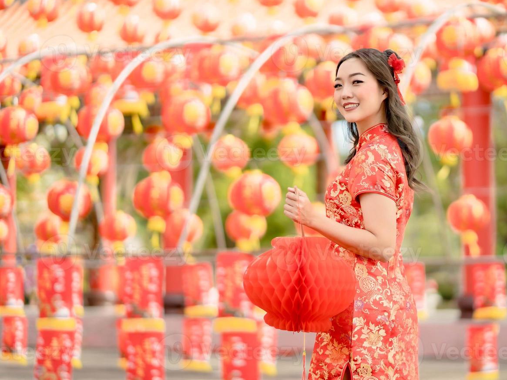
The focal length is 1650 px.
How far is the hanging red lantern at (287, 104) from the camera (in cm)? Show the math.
Edges: (262, 102), (313, 102)
True span ≈ 32.4 cm
Span in the image = 313 - 262 = 51 px
Depth = focal length * true span / span in the image = 1650 * 32.4 / 51 = 1048.2 cm
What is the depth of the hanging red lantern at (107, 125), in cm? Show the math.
Edges: (77, 123), (124, 123)
True span ≈ 32.0 cm
Span in the image = 124 - 77 = 47 px
Depth = focal length * true span / span in the image = 1650 * 32.0 / 47 = 1123.4 cm
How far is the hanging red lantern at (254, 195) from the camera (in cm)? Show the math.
Edges: (227, 193), (281, 193)
True span ≈ 33.1 cm
Span in the image = 281 - 227 = 54 px
Depth = focal length * true span / span in the image = 1650 * 33.1 / 54 = 1011.4 cm
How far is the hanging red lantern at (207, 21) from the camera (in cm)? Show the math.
Edges: (191, 20), (220, 20)
True span ≈ 20.8 cm
Span in the image = 220 - 191 = 29 px
Depth = focal length * true span / span in the image = 1650 * 20.8 / 29 = 1183.4 cm
